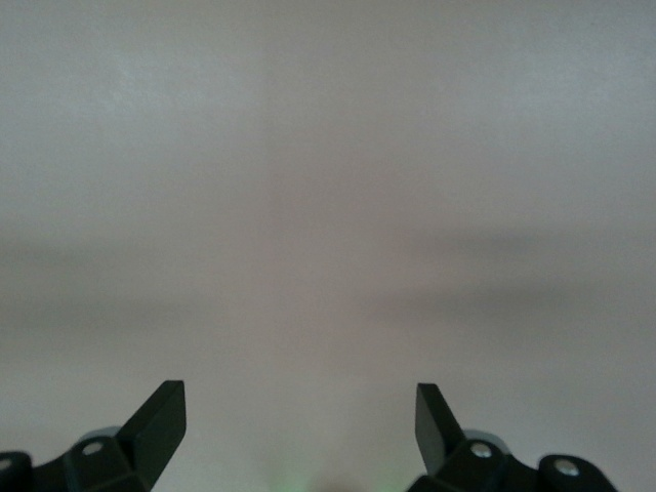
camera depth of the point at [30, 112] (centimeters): 47.9
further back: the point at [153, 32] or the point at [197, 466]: point at [197, 466]
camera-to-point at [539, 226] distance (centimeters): 51.5
